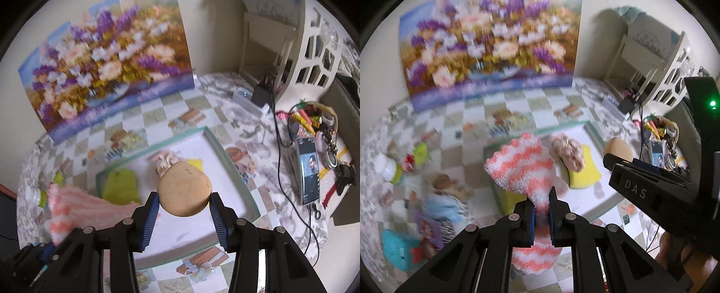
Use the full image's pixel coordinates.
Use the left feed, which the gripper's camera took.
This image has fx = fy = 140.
Measure the width of the tan sponge located at (184,189) from the image. Report lengths in metres.
0.047
Which is farther away in this picture, the tan sponge located at (184,189) or the tray located at (216,144)?
tray
Let me check the distance from the tray located at (216,144) to the tan sponge located at (184,189). Report lengths in metres.
0.219
